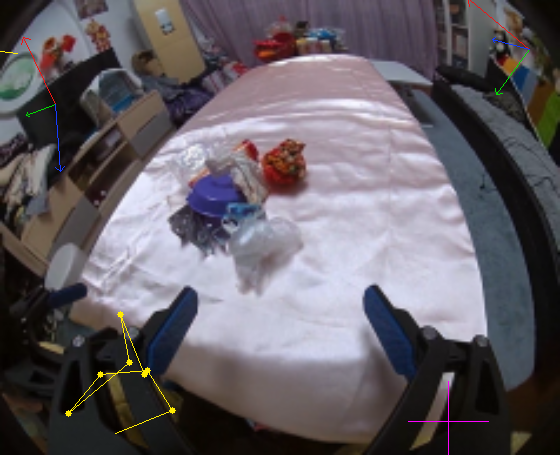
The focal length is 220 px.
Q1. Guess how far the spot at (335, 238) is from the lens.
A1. The camera is 18.2 cm from the spot at (335, 238).

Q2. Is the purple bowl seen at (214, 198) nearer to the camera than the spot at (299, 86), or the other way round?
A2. The purple bowl seen at (214, 198), it seems.

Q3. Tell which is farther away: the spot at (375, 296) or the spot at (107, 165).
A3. The spot at (107, 165) sits farther back.

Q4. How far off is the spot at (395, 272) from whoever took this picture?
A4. Maybe 14.9 cm.

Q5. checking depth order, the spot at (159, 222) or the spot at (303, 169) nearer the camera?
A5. the spot at (303, 169)

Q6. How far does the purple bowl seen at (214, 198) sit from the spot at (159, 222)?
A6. Around 11.8 cm, point to point.

